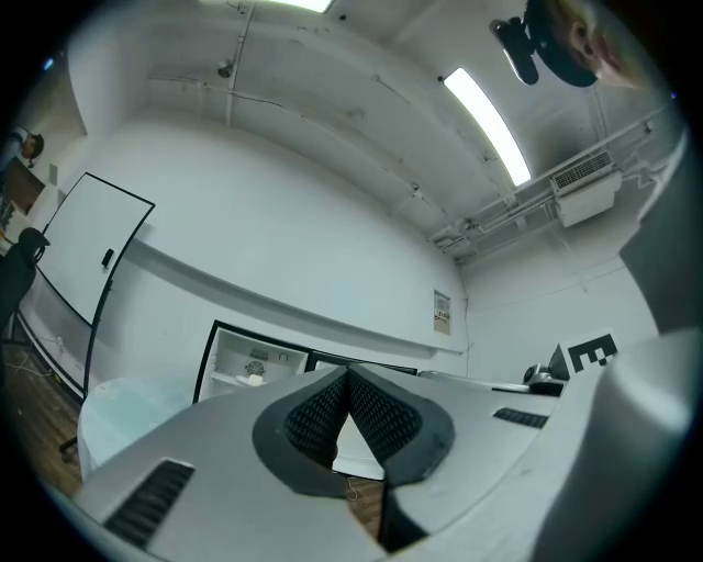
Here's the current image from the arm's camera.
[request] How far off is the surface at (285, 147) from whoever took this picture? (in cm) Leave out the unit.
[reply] 150
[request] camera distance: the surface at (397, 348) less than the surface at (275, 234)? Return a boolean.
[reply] false
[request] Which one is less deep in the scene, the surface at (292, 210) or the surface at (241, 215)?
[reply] surface at (241, 215)
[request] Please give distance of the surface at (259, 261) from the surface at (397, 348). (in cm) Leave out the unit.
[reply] 148
